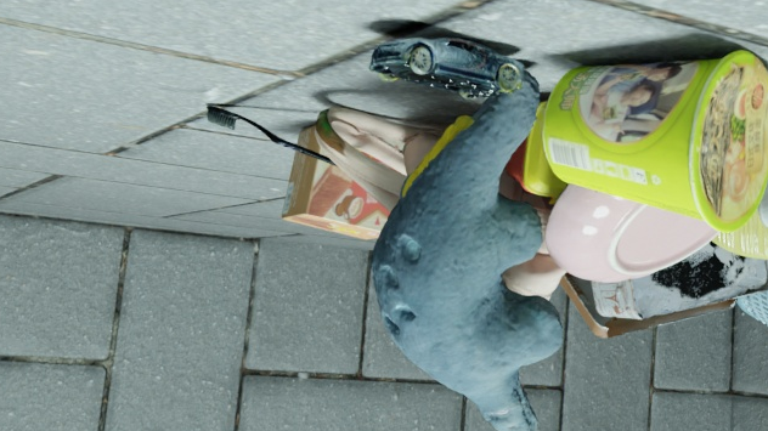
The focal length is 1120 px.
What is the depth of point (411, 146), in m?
0.905
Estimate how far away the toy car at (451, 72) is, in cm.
70.7
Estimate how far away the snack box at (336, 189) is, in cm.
108.1
